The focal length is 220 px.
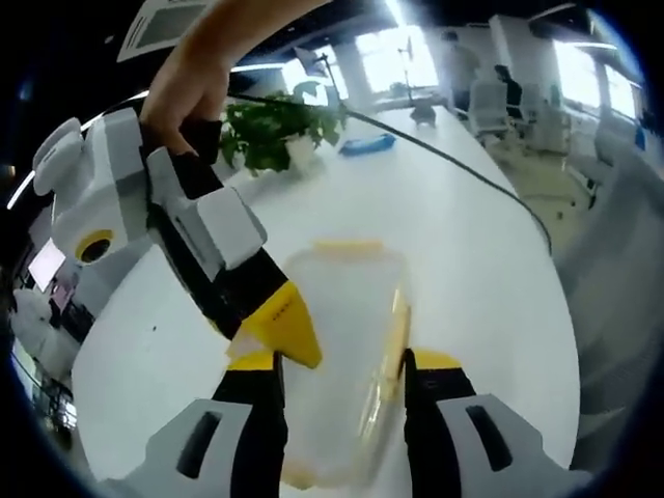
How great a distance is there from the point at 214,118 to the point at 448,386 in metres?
0.189

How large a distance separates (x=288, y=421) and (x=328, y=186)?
0.456m

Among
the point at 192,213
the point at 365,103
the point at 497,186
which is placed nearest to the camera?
the point at 192,213

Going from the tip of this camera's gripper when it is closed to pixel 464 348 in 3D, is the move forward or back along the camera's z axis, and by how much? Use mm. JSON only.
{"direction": "forward", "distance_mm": 25}

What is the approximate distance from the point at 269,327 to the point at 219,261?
3.3 cm

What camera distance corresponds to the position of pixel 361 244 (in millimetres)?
295

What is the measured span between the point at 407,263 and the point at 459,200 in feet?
0.518

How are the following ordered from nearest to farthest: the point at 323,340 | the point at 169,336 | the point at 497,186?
the point at 323,340, the point at 169,336, the point at 497,186

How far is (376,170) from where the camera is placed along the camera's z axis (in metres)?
0.491

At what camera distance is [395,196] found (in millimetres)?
369

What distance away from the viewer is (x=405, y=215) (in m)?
0.318

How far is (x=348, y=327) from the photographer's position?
0.670 feet

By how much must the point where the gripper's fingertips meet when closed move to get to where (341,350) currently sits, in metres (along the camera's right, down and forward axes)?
(0.006, 0.041, 0.062)

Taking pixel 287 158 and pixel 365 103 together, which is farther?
pixel 365 103

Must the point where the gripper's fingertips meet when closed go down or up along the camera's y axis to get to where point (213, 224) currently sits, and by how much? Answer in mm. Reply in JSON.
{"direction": "up", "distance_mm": 59}

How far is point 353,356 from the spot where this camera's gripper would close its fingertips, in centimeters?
7.2

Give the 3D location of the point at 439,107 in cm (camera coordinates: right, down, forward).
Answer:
(72.4, -101.8, 121.0)

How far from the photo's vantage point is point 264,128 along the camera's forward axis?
48.3 cm

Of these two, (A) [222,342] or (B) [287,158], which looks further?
(B) [287,158]

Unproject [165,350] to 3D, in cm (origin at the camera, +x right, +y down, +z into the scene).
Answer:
(-26.9, 15.6, 23.7)

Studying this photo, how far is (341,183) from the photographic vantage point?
0.484m

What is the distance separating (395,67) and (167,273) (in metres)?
4.014

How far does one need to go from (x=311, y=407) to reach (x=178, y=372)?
0.655 feet

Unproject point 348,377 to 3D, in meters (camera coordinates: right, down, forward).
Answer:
(0.008, 0.108, 0.164)

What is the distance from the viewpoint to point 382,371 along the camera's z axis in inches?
6.22

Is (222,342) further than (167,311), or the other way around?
(167,311)

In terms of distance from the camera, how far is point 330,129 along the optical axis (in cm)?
62.7
